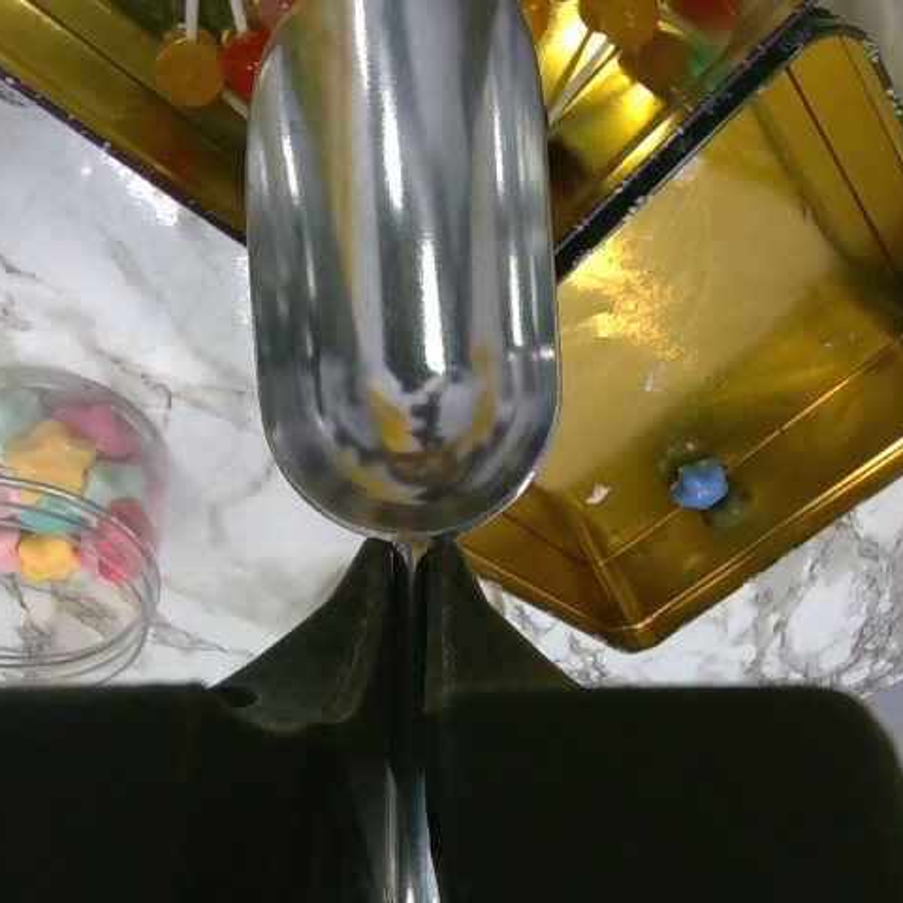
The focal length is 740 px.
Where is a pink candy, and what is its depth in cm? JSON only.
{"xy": [96, 422], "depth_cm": 22.8}
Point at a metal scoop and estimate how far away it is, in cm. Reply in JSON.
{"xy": [401, 277], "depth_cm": 11.4}
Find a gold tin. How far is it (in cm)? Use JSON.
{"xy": [774, 318], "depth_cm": 27.3}
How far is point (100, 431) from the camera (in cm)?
22.7
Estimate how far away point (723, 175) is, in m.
0.230
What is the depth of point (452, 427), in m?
0.123
